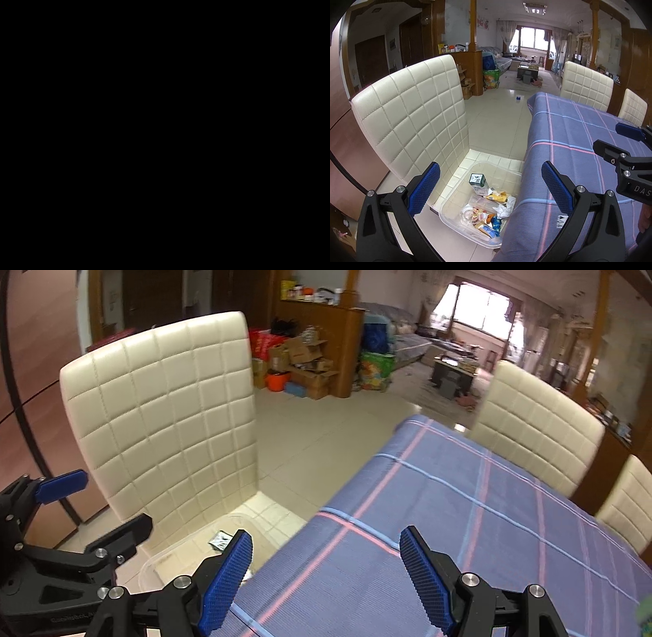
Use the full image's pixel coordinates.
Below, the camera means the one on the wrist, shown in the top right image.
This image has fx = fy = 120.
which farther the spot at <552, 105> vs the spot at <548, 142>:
the spot at <552, 105>
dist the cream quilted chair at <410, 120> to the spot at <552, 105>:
52.2cm
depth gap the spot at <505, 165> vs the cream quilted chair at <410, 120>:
33.0cm
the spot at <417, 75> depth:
28.4cm
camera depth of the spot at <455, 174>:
56.1cm
